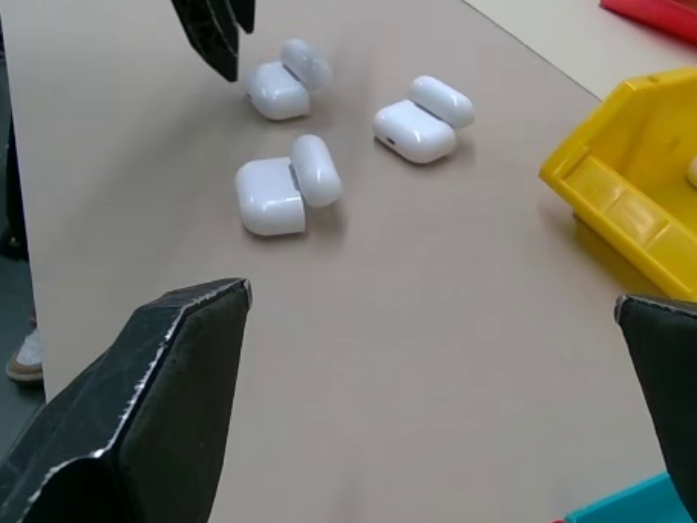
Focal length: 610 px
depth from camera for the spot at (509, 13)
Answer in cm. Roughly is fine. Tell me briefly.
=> Close to 56 cm.
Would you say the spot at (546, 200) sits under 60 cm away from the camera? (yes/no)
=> Yes.
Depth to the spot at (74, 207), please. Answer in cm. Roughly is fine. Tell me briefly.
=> Depth: 32 cm.
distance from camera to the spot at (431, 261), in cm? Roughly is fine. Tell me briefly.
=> Maybe 30 cm.
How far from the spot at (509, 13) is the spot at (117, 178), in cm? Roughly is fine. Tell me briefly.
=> Approximately 41 cm.
